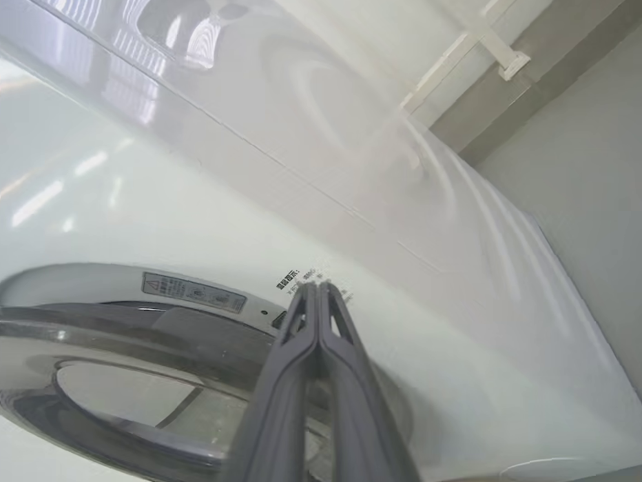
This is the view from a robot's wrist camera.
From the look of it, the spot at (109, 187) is 16 centimeters from the camera.
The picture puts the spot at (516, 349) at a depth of 27 centimeters.
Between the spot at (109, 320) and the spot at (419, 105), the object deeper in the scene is the spot at (419, 105).
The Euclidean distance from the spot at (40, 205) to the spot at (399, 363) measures 24 centimeters.
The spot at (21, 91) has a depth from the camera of 14 centimeters.
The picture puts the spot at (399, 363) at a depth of 24 centimeters.
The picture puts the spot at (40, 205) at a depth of 18 centimeters.
